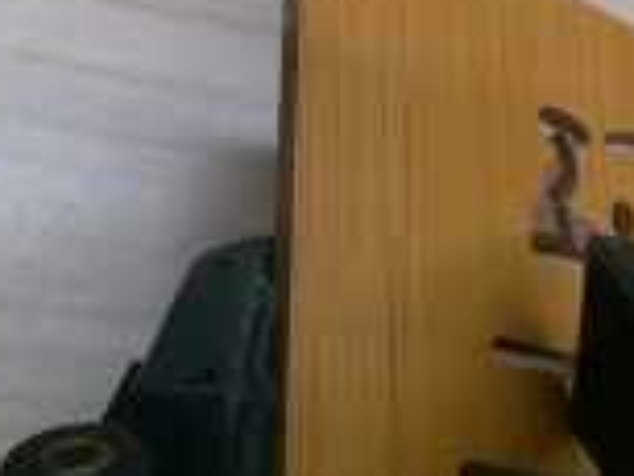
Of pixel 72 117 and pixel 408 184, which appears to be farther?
pixel 72 117

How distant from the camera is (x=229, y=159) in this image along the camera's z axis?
0.146 metres

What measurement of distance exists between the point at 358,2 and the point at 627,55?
0.205 feet

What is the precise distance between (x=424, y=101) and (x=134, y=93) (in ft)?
0.177

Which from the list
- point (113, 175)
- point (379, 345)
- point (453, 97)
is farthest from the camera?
point (113, 175)

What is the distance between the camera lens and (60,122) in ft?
0.461

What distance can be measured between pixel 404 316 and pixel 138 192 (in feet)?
0.192

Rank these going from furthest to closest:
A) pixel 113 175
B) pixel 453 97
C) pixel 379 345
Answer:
pixel 113 175 → pixel 453 97 → pixel 379 345

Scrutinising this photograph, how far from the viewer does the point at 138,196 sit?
140 mm

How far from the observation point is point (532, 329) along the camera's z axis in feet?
0.358

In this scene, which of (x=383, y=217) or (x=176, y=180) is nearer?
(x=383, y=217)

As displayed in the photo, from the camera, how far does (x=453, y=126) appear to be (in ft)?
0.377

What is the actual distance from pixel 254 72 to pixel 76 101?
0.030 meters

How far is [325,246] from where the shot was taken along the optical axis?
95 mm

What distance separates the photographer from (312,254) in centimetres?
9.4

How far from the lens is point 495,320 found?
0.105 m

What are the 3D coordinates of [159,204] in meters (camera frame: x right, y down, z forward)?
(-0.024, -0.005, 0.140)

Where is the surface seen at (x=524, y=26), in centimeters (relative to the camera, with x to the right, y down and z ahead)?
(3.1, -3.2, 13.6)

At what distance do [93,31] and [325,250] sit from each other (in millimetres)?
73

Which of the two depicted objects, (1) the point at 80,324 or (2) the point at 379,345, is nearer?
(2) the point at 379,345

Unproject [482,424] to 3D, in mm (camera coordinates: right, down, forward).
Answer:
(18, 20, 97)

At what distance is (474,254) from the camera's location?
10.8 centimetres

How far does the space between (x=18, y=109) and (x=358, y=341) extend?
0.244 feet
